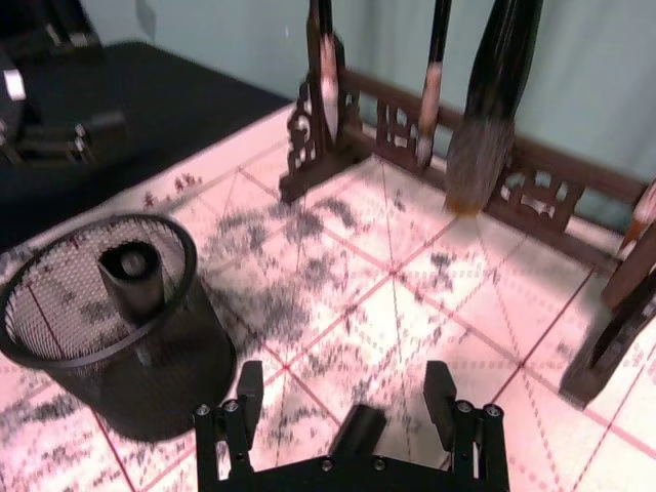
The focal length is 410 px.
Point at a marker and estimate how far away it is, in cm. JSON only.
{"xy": [356, 432], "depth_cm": 21.3}
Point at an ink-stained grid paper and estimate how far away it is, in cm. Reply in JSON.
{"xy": [410, 297], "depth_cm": 29.4}
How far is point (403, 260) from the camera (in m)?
0.320
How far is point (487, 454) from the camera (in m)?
0.117
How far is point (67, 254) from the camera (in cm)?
21.8
